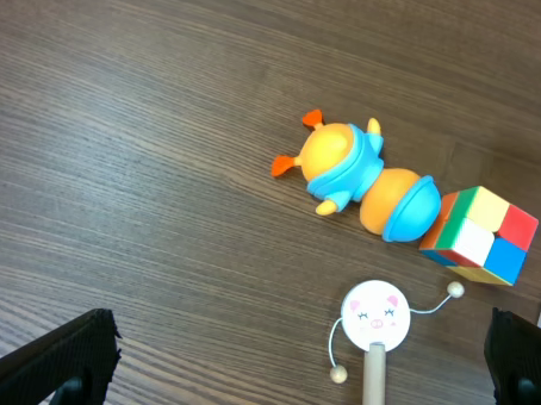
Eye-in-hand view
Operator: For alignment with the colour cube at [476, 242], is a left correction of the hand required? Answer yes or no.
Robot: No.
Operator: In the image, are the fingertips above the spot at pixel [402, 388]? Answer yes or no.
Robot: Yes.
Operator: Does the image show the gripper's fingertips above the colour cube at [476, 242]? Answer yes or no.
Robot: No.
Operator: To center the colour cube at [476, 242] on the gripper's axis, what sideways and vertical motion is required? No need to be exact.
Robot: Aligning the claw with the colour cube at [476, 242] in the tool frame takes 4in right and 3in down.
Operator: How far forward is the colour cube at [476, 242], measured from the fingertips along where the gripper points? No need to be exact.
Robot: Along where the gripper points, the separation between its tips and the colour cube at [476, 242] is 6in.
